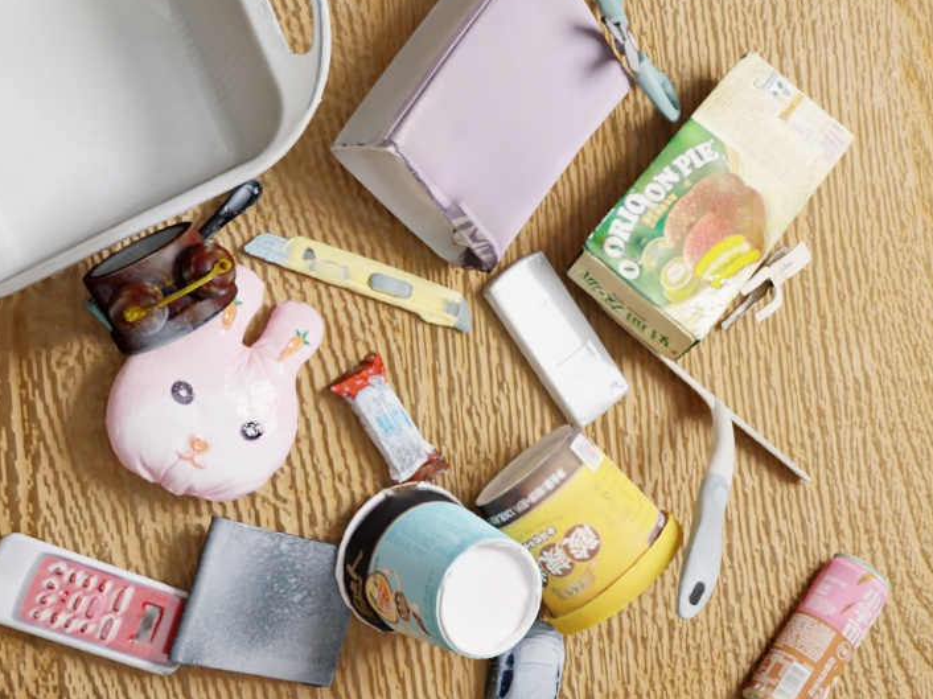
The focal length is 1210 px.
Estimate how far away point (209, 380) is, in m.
0.781
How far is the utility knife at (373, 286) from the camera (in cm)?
87.5
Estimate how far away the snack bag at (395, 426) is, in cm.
86.6
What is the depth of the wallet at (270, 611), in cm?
81.9
